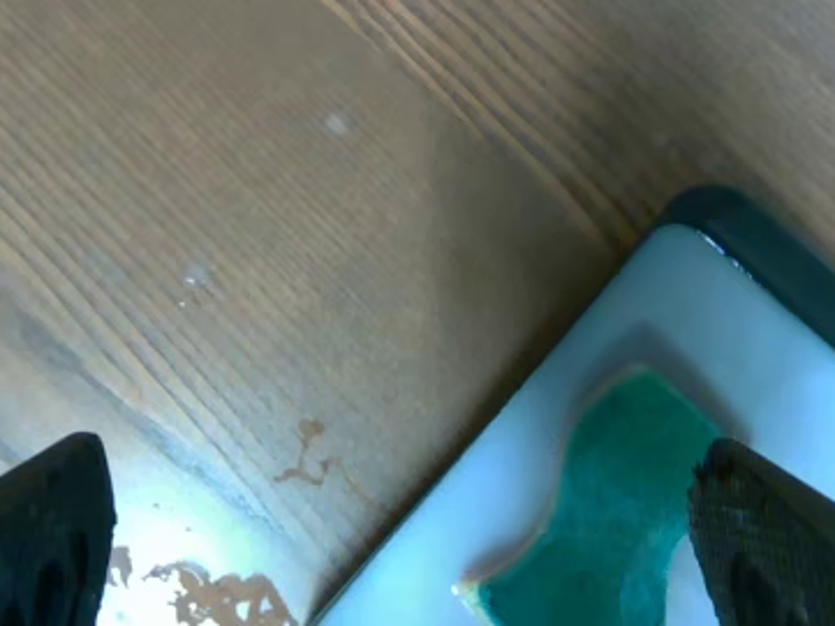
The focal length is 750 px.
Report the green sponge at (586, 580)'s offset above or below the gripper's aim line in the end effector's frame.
19.1cm down.
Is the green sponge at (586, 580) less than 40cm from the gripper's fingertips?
Yes.
